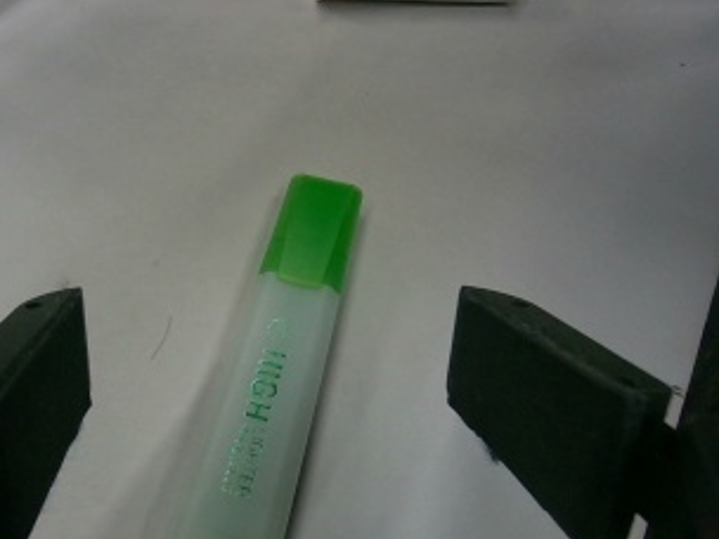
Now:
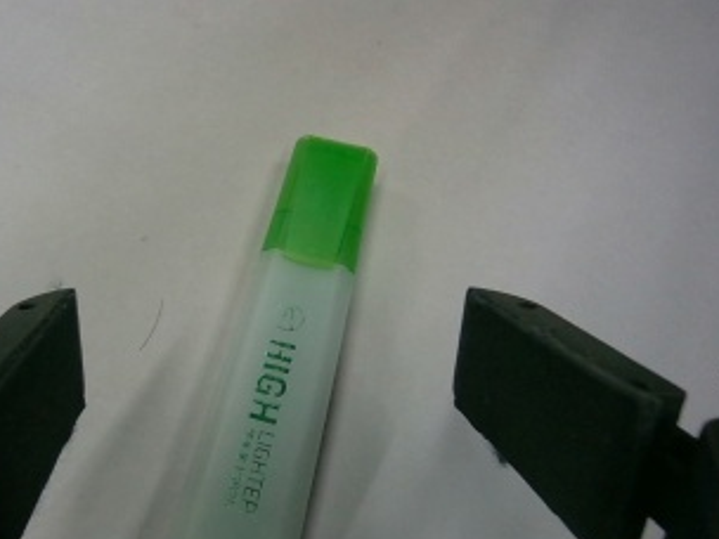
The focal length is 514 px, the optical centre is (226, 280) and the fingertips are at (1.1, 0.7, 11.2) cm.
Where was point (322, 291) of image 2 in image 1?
[311, 309]
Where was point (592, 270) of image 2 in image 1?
[556, 293]
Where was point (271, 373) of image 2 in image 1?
[265, 379]
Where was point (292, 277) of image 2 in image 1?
[284, 296]
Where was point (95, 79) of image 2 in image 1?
[116, 122]
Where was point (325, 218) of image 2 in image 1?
[315, 245]
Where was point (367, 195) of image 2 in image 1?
[353, 225]
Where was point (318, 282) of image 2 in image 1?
[307, 300]
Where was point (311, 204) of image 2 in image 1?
[302, 232]
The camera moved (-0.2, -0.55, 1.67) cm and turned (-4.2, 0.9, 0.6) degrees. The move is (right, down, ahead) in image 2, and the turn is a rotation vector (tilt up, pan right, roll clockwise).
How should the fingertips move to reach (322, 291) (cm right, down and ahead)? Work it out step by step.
Same point in image 1: (311, 309)
Lens distortion: small
With the camera's turn undone = (311, 309) rotated by (4.2, -0.9, -0.6) degrees = (303, 270)
Shift in y = 270 - 291 = -21 px
Pixels from centre = 270 - 280 = -10 px
Depth = (focal length · move down - pixels from centre · move ahead) / shift = (514 · (-0.55) - (-10) · 1.67) / (-21) = (-282.7 - (-16.7)) / (-21) = -266 / (-21) = 12.7 cm
Right of the camera = (x - centre x) · depth / focal length = (322 - 226) · 12.7 / 514 = 2.4 cm
Down from the camera = (y - centre y) · depth / focal length = (291 - 280) · 12.7 / 514 = 0.3 cm
From the fingertips = (right, down, depth) - fingertips = (2.4, 0.3, 12.7) - (1.1, 0.7, 11.2) = (1.3, -0.4, 1.5) cm
Would closing now pinch that exact spot? no
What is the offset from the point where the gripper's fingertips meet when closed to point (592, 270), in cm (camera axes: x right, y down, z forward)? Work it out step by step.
Same point in image 1: (556, 293)
Lens distortion: small
With the camera's turn undone = (556, 293) rotated by (4.2, -0.9, -0.6) degrees = (545, 252)
Shift in x = 545 - 592 = -47 px
Pixels from centre = 545 - 226 = 319 px
Depth = (focal length · move right - pixels from centre · move ahead) / shift = (514 · (-0.2) - 319 · 1.67) / (-47) = (-102.8 - 532.73) / (-47) = -635.53 / (-47) = 13.5 cm
Right of the camera = (x - centre x) · depth / focal length = (592 - 226) · 13.5 / 514 = 9.6 cm
Down from the camera = (y - centre y) · depth / focal length = (270 - 280) · 13.5 / 514 = -0.3 cm
From the fingertips = (right, down, depth) - fingertips = (9.6, -0.3, 13.5) - (1.1, 0.7, 11.2) = (8.5, -1.0, 2.3) cm
Would closing now pinch that exact spot? no
